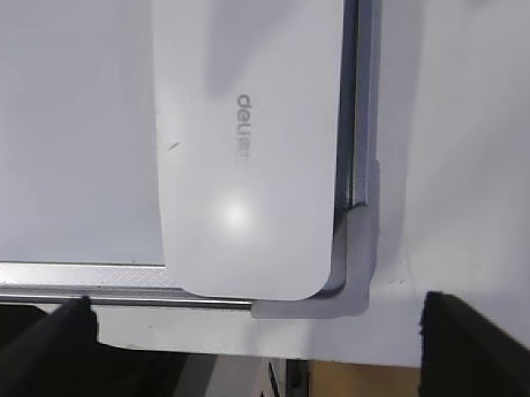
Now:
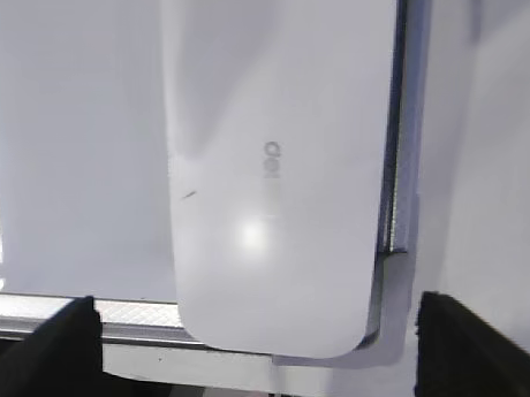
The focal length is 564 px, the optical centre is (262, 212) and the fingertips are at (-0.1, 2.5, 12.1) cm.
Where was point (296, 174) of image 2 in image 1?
[264, 123]
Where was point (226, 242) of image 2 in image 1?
[205, 196]
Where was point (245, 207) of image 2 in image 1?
[222, 163]
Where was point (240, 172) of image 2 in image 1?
[216, 124]
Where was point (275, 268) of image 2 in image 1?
[250, 219]
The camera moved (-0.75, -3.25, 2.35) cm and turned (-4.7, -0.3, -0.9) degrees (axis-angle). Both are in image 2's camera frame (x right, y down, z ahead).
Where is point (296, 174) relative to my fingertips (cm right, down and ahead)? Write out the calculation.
Match in image 1: (264, 123)
Lens distortion: small
Without the rotation = (264, 123) rotated by (4.7, 0.3, 0.9) degrees = (269, 75)
Disparity in y = 75 - 174 = -99 px
Pixels from centre = 75 - 212 = -137 px
Depth = (focal length * move down - pixels from centre * move ahead) / disparity = (564 * (-3.25) - (-137) * 2.35) / (-99) = (-1833 - (-321.95)) / (-99) = -1511.05 / (-99) = 15.3 cm
Right of the camera = (x - centre x) * depth / focal length = (296 - 262) * 15.3 / 564 = 0.9 cm
Down from the camera = (y - centre y) * depth / focal length = (174 - 212) * 15.3 / 564 = -1.0 cm
Offset = (right, down, depth) - fingertips = (0.9, -1.0, 15.3) - (-0.1, 2.5, 12.1) = (1.0, -3.5, 3.2) cm
Is that point where the fingertips would close? no
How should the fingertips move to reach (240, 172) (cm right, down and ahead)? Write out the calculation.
Match in image 1: (216, 124)
Lens distortion: small
Without the rotation = (216, 124) rotated by (4.7, 0.3, 0.9) degrees = (220, 75)
Disparity in y = 75 - 172 = -97 px
Pixels from centre = 75 - 212 = -137 px
Depth = (focal length * move down - pixels from centre * move ahead) / disparity = (564 * (-3.25) - (-137) * 2.35) / (-97) = (-1833 - (-321.95)) / (-97) = -1511.05 / (-97) = 15.6 cm
Right of the camera = (x - centre x) * depth / focal length = (240 - 262) * 15.6 / 564 = -0.6 cm
Down from the camera = (y - centre y) * depth / focal length = (172 - 212) * 15.6 / 564 = -1.1 cm
Offset = (right, down, depth) - fingertips = (-0.6, -1.1, 15.6) - (-0.1, 2.5, 12.1) = (-0.5, -3.6, 3.5) cm
Is that point where the fingertips would close? no
